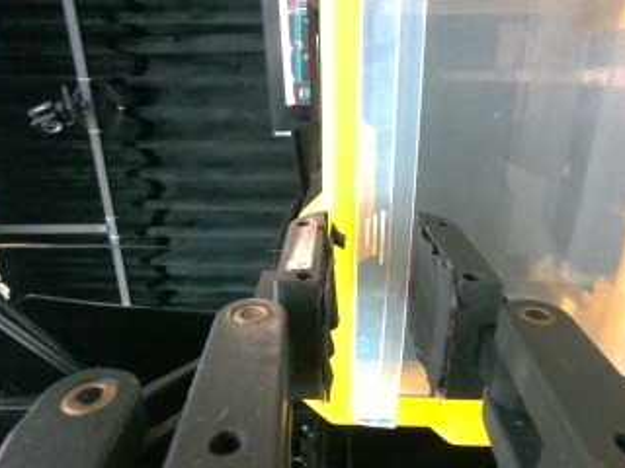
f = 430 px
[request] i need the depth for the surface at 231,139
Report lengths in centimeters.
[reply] Maybe 207.4 cm.
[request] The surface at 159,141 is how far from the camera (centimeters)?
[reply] Maybe 210.4 cm.
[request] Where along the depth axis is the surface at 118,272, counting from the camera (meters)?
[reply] I'd estimate 2.266 m.
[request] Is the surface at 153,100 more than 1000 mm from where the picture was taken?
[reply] yes
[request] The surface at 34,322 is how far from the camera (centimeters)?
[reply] Looks like 130.6 cm.
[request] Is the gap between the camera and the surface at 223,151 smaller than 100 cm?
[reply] no
